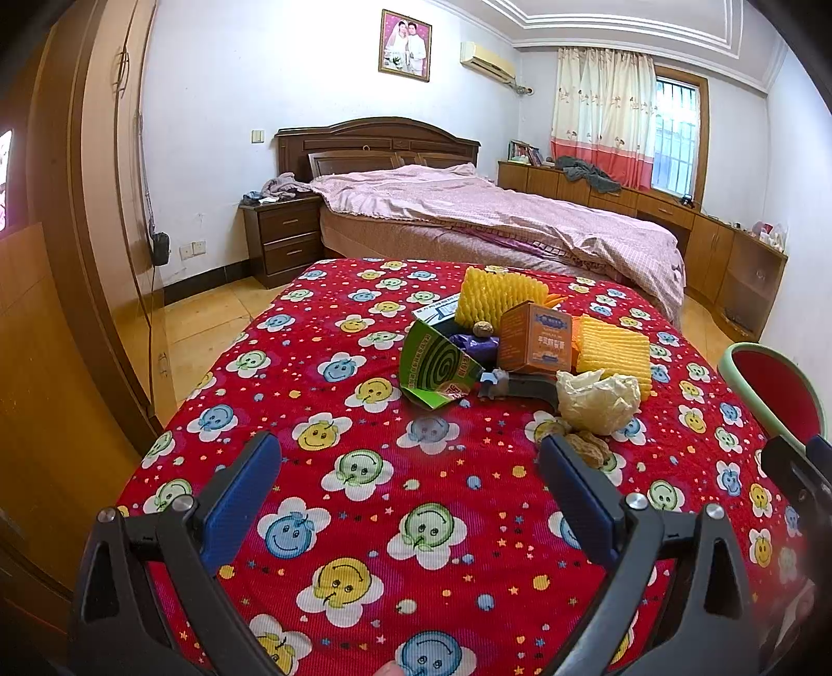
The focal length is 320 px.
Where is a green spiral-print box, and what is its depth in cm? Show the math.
Pixel: (437, 374)
Edge pixels: (402, 348), (465, 395)
Apparent size = sqrt((465 - 402)**2 + (395 - 348)**2) = 79 px
Real size ~ 6.0 cm
Depth = focal length * real size / apparent size = 320 * 6.0 / 79 = 24.3 cm
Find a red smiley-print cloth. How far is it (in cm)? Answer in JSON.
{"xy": [400, 522], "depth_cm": 15.1}
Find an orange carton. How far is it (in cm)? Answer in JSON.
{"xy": [535, 334], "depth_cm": 21.8}
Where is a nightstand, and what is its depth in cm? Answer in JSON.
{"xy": [281, 231], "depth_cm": 165.7}
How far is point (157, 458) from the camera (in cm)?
16.1
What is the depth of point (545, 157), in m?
3.09
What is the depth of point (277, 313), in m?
0.34
